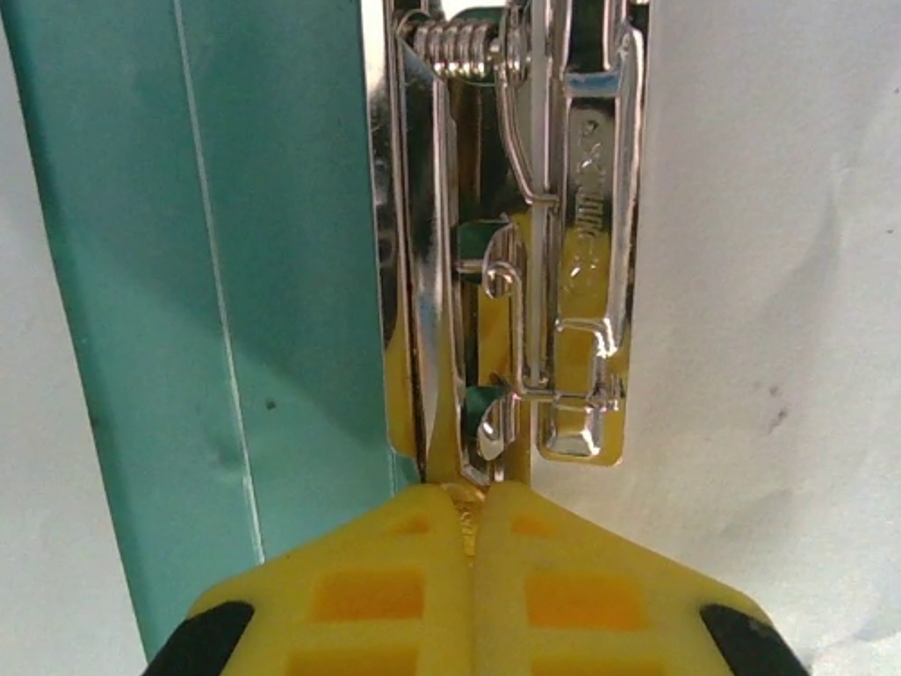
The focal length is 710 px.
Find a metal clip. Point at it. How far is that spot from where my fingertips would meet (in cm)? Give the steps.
Where the fingertips would meet: at (476, 527), depth ≈ 9.4 cm
Metal clip: at (502, 150), depth ≈ 7.4 cm
Ahead = object depth - fingertip depth = 7.4 - 9.4 = -2.0 cm
Right of the fingertips ≈ 0.2 cm
Down from the fingertips ≈ -4.7 cm
Distance = √(ahead² + right² + down²) = √((-2.0)² + 0.2² + (-4.7)²) = 5.1 cm
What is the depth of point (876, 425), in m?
0.090
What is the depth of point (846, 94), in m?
0.077
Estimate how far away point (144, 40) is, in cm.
7.6
